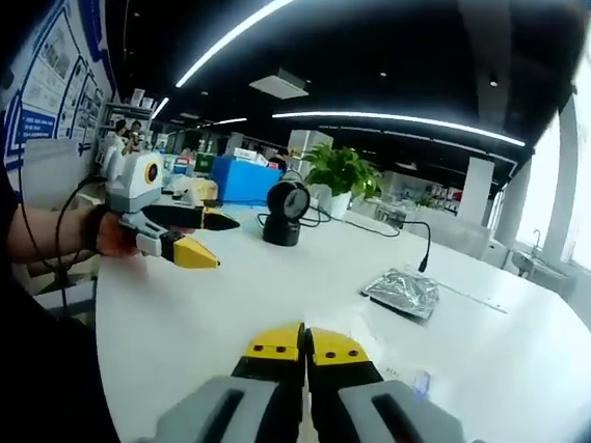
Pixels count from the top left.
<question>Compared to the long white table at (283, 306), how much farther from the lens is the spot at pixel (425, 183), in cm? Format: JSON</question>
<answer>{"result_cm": 422.7}</answer>
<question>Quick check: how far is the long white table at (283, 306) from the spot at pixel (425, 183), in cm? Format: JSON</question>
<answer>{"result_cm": 530.6}</answer>
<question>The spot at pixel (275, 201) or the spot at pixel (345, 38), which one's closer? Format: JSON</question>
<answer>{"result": "spot at pixel (275, 201)"}</answer>
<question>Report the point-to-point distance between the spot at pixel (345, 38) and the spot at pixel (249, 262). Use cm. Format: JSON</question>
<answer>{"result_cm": 298.5}</answer>
